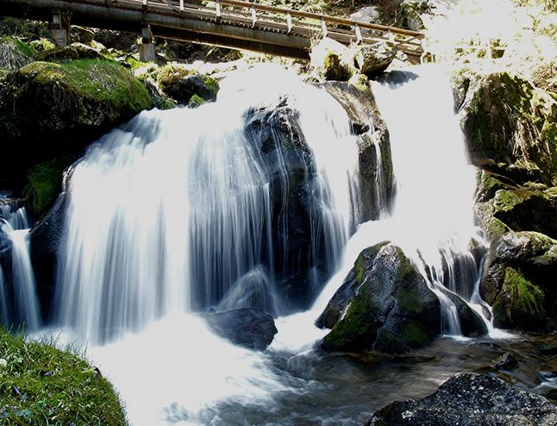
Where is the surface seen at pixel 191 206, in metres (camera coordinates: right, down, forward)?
(-1.13, -0.08, 6.31)

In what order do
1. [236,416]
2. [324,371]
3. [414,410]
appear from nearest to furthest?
[414,410]
[236,416]
[324,371]

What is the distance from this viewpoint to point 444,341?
17.1 feet

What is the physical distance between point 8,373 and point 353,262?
434 cm

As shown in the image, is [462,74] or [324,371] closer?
[324,371]

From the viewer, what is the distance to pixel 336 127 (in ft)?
23.6

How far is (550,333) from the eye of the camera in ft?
18.4

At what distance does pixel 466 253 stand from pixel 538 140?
2.50 metres

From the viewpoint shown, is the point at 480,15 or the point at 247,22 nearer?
the point at 480,15

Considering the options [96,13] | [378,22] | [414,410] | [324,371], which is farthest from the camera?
[378,22]

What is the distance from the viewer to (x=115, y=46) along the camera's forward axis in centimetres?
1636

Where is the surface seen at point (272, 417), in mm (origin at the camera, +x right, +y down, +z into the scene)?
(-46, 1574, 3801)

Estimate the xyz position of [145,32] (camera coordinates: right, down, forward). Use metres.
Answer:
(-3.10, -4.21, 11.18)

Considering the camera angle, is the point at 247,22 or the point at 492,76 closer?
the point at 492,76

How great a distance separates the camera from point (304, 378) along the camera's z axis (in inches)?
178

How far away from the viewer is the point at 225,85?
33.3 ft

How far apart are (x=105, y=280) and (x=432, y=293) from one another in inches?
146

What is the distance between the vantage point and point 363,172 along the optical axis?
7.00m

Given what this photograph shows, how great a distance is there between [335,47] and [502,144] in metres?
3.37

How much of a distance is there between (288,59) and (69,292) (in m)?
8.13

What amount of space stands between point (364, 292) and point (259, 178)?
2151 millimetres

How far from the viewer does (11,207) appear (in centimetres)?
634

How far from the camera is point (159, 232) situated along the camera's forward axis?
6062 mm
